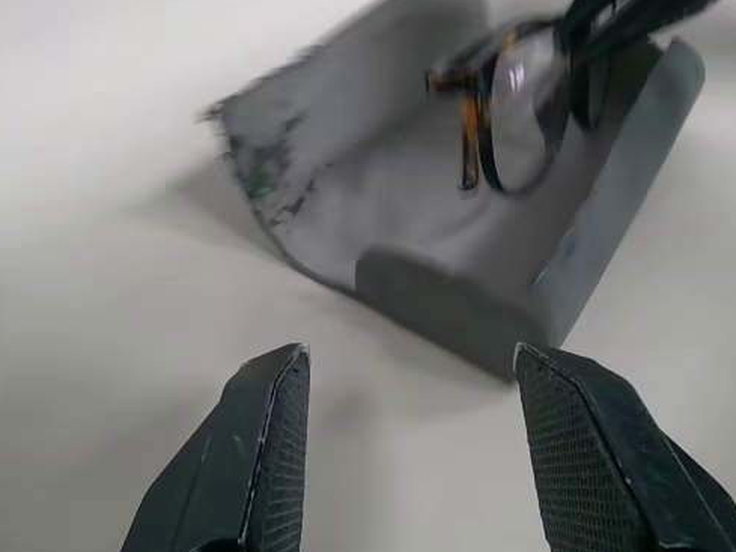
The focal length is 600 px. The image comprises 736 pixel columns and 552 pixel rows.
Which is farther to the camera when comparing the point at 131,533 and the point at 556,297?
the point at 556,297

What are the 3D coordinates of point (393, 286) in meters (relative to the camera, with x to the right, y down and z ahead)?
(0.007, 0.003, 0.165)

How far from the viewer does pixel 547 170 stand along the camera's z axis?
21.0cm

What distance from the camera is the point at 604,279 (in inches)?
7.15

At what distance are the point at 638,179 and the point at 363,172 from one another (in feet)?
0.291

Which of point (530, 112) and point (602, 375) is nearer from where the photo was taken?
point (602, 375)

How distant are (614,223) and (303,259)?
92 millimetres

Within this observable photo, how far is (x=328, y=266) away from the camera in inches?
7.18

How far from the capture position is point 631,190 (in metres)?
0.182

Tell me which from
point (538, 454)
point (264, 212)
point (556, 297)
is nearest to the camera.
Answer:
point (538, 454)

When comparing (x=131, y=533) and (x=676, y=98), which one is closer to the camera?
(x=131, y=533)

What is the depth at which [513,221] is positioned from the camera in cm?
20.0

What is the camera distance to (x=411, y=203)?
7.99 inches

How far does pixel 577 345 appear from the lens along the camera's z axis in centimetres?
16.5

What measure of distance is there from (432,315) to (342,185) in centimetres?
6.6

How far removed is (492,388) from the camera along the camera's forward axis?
0.155 metres

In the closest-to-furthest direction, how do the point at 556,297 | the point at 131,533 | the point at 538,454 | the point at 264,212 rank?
the point at 131,533 → the point at 538,454 → the point at 556,297 → the point at 264,212

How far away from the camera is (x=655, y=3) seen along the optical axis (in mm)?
176

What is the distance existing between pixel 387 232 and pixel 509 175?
4.3cm

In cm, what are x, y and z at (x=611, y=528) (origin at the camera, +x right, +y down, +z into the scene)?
(2.7, 2.8, 6.5)

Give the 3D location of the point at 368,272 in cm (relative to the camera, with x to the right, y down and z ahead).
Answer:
(0.0, -0.1, 17.0)

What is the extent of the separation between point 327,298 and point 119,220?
0.073 m

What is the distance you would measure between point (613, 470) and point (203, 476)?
4.5cm
